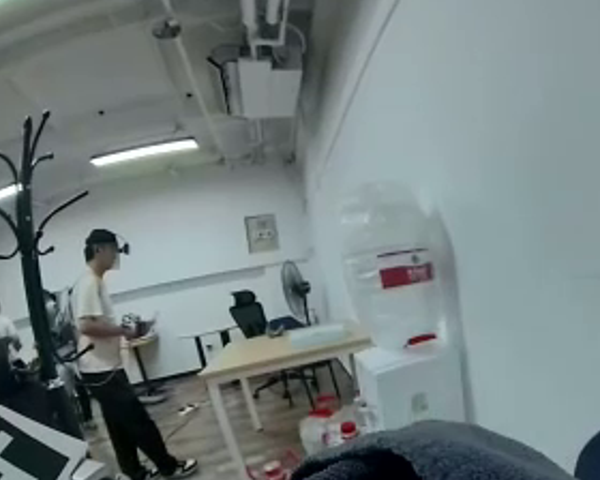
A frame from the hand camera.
- Would you say point [326, 50] is behind point [577, 129], depth-wise, from the camera's view?
A: No
B: Yes
- B
- Find the depth of point [301, 324].
A: 6.23 m
B: 3.17 m
- B
- Estimate the camera's range to point [313, 181].
A: 3.82 m
B: 2.16 m
- A
- Which of point [491, 97] and point [395, 313] is at the front, depth-wise?
A: point [491, 97]
B: point [395, 313]
- A
- depth from camera for point [204, 403]
A: 3.66 m
B: 1.76 m
C: 7.63 m
D: 0.84 m
- A
- how far is it point [577, 129] to point [326, 50]
A: 3.95 m
B: 2.55 m
C: 6.14 m
D: 9.54 m
- B
- I need the actual distance from point [313, 181] to point [301, 324], not the on-screen one.
A: 0.80 m
B: 1.60 m
- B
- Find the real distance, not the image one, between point [395, 313] and point [491, 97].
A: 0.63 m
B: 0.41 m
- A
